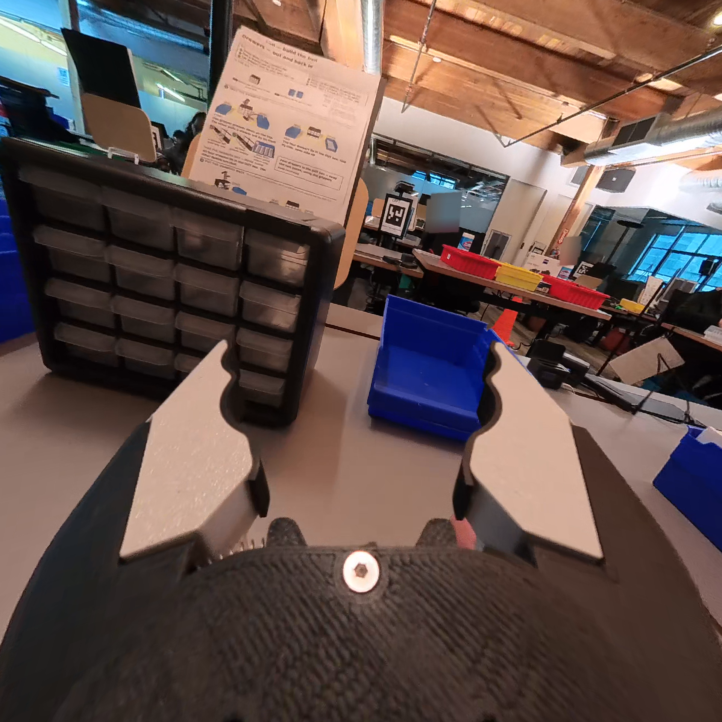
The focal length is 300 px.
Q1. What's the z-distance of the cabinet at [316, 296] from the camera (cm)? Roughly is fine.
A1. 27 cm

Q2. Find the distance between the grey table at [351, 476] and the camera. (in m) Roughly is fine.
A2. 0.31 m

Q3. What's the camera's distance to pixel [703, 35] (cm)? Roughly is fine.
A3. 299 cm

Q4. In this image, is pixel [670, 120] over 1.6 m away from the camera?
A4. Yep

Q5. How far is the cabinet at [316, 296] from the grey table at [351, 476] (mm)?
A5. 182 mm

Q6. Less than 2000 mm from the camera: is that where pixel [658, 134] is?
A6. Nope

